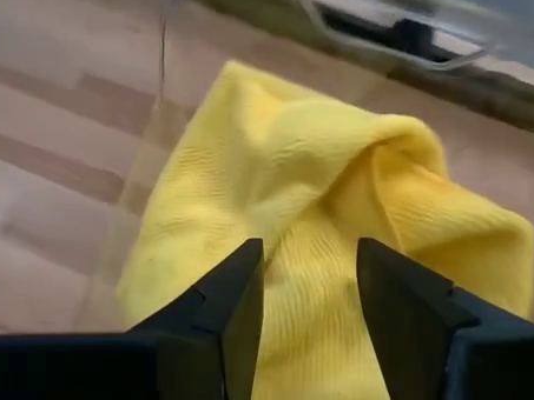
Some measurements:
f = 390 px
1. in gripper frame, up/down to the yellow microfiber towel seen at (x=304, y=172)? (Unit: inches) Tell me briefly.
Looks like 0.4 inches up.
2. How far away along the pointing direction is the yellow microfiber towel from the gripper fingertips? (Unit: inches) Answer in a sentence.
It's 1.7 inches.
